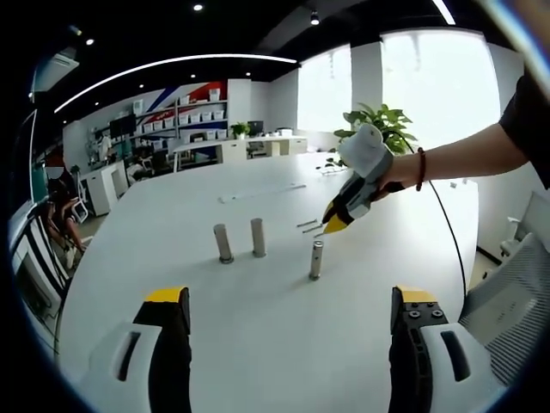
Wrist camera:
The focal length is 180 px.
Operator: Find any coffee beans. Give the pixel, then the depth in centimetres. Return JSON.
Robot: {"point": null, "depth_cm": null}
